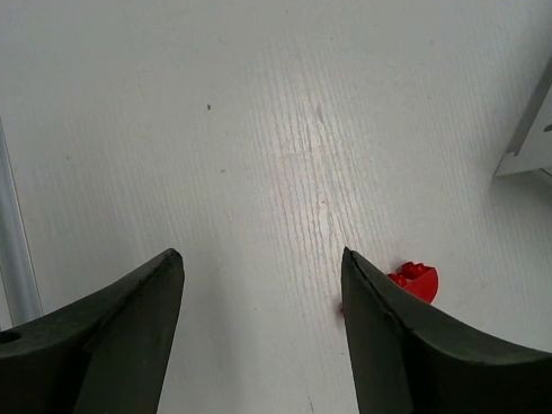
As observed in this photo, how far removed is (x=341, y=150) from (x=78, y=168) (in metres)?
0.179

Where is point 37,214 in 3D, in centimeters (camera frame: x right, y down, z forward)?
(-15.6, 0.5, 28.8)

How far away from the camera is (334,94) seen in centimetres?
31.4

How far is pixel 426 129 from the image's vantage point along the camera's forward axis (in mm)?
320

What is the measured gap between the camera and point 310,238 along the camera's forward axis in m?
0.306

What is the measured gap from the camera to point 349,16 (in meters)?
0.319

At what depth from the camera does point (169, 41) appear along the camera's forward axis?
303mm

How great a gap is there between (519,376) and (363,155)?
0.278 meters

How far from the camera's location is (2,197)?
0.944 ft

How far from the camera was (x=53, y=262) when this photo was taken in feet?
0.941

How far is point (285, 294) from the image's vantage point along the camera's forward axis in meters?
0.302

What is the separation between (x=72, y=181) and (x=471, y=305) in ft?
0.953

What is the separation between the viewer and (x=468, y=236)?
0.319 meters

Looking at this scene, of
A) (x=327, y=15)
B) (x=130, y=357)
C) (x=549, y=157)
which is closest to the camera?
(x=130, y=357)

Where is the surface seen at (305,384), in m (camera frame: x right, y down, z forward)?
(0.020, 0.121, 0.300)

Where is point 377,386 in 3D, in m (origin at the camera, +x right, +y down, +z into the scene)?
(0.022, 0.039, 0.095)

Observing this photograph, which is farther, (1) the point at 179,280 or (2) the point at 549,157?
(2) the point at 549,157

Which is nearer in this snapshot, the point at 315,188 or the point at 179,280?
the point at 179,280

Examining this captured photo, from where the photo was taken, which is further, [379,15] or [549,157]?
[379,15]

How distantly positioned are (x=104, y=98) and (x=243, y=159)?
102 millimetres

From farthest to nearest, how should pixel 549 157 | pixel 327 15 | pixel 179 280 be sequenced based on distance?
pixel 327 15 > pixel 549 157 > pixel 179 280

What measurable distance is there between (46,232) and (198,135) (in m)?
0.118
